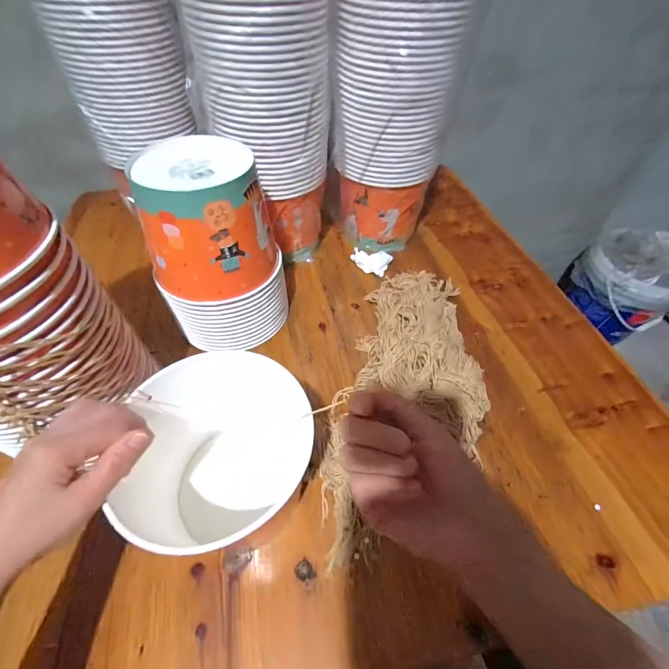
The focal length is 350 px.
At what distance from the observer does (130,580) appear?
337 millimetres

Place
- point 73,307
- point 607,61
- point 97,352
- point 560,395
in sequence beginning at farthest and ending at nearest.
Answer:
1. point 607,61
2. point 560,395
3. point 97,352
4. point 73,307

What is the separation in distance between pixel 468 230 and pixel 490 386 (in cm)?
36.4

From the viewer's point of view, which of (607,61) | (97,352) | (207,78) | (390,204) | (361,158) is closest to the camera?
(97,352)

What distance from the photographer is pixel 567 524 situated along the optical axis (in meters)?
0.364

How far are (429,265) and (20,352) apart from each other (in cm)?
56.0

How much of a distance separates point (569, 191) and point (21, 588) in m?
1.686

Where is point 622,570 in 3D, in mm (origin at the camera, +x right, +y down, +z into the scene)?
(277, 226, 339)

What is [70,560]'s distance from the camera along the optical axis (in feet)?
1.149

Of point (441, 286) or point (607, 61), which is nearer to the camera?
point (441, 286)

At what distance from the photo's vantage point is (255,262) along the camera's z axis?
0.424 meters

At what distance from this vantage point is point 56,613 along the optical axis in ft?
1.064

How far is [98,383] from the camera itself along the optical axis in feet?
1.107

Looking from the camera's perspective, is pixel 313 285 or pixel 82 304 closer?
pixel 82 304

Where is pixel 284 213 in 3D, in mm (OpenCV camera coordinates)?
(-77, -186, 540)

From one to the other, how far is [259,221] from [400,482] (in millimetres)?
317

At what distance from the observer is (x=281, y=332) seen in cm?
52.6

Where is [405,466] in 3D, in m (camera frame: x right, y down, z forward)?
(0.043, 0.081, 0.215)

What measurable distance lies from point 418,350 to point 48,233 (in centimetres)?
37.5

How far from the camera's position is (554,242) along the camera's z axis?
139.6 centimetres

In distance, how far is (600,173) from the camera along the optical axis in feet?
3.900

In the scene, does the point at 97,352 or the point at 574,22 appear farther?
the point at 574,22

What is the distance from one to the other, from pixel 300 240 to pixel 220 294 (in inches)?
8.69
